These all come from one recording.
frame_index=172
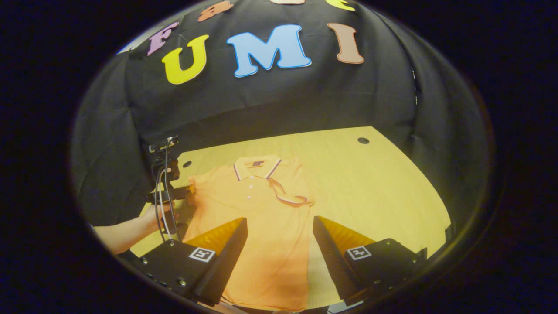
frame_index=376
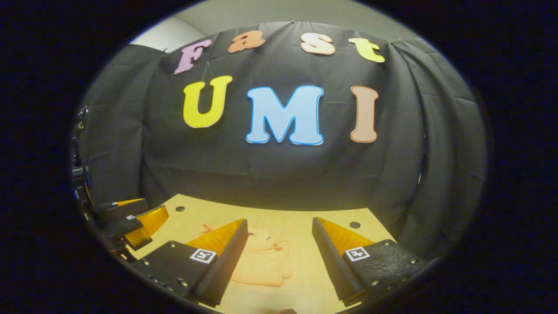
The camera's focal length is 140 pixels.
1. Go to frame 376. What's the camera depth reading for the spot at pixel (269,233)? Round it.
The depth at the spot at pixel (269,233) is 46 cm.
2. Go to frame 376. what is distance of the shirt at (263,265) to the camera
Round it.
From where the picture was taken, the shirt at (263,265) is about 29 cm away.
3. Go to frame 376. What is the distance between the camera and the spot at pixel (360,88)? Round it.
The spot at pixel (360,88) sits 50 cm from the camera.
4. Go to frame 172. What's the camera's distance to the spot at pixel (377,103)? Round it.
The depth at the spot at pixel (377,103) is 54 cm.
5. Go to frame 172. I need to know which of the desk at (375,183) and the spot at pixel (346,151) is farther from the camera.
Checking the desk at (375,183) against the spot at pixel (346,151), the farther from the camera turns out to be the spot at pixel (346,151).
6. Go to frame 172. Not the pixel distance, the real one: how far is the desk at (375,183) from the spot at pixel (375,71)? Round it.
Measured point to point, the desk at (375,183) and the spot at pixel (375,71) are 62 cm apart.
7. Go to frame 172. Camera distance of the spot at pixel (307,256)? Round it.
The distance between the lens and the spot at pixel (307,256) is 22 cm.
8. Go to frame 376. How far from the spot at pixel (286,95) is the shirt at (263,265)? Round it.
The 3D distance between the shirt at (263,265) and the spot at pixel (286,95) comes to 72 cm.
